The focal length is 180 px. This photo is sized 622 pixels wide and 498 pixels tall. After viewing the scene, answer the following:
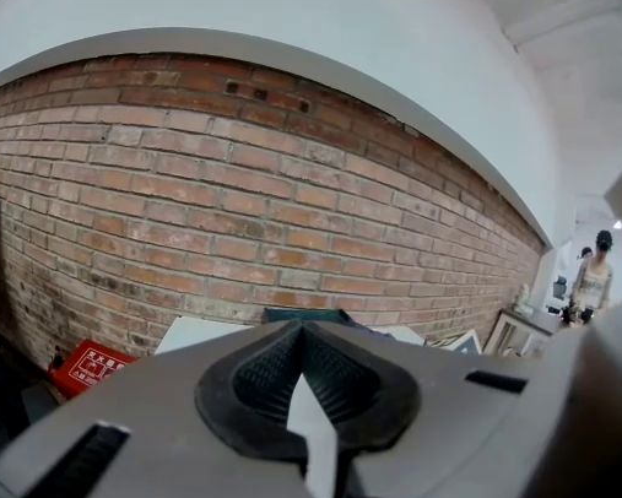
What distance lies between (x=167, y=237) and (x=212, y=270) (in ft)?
0.48

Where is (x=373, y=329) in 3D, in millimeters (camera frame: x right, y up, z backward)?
(227, -294, -641)

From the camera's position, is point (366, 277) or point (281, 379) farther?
point (366, 277)

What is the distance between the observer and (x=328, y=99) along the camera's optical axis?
0.42m

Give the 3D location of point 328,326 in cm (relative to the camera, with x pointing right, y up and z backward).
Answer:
(1.0, -4.6, -10.6)

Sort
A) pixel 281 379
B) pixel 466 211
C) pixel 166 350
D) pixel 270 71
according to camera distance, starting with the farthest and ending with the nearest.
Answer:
pixel 466 211, pixel 270 71, pixel 166 350, pixel 281 379

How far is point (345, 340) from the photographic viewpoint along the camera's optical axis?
87 millimetres

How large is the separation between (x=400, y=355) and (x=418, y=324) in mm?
826

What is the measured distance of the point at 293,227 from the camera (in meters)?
0.48

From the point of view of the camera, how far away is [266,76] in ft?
1.17

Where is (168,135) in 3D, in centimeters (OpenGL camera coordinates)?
(-35.3, 27.5, -33.3)

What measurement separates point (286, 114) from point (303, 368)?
516mm

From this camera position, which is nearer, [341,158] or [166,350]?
[166,350]

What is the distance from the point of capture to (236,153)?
393 millimetres

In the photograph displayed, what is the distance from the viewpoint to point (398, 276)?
61.9cm

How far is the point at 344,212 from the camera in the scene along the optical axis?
1.672 ft

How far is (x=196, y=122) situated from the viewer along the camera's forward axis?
0.34 metres

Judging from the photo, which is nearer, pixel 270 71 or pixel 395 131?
pixel 270 71

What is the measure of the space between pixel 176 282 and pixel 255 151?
1.321 ft

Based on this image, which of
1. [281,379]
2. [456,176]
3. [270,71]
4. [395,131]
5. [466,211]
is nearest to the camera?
[281,379]

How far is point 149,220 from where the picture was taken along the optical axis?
368 millimetres

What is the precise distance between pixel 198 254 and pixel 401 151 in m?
0.67

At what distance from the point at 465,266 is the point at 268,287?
88.3 cm
